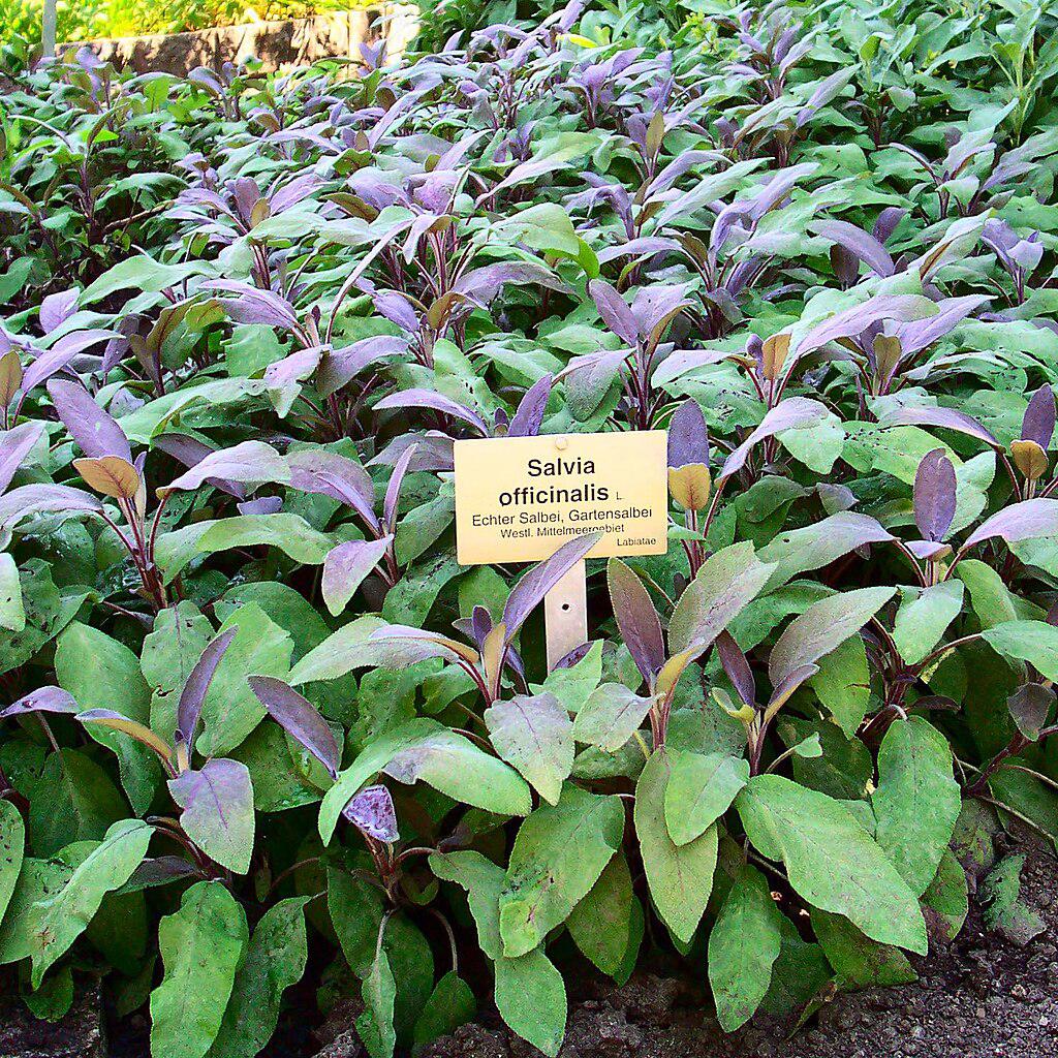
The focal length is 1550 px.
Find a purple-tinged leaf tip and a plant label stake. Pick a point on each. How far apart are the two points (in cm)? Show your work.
Purple-tinged leaf tip: at (199, 688), depth ≈ 78.7 cm
Plant label stake: at (562, 508), depth ≈ 83.1 cm
Difference across the image ≈ 20.6 cm
Depth difference = 83.1 - 78.7 = 4.4 cm
Straight-line distance = √(difference across the image² + depth difference²) = √(20.6² + 4.4²) = 21.1 cm
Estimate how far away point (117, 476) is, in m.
0.84
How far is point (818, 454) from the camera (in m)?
0.86
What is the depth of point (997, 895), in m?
0.82
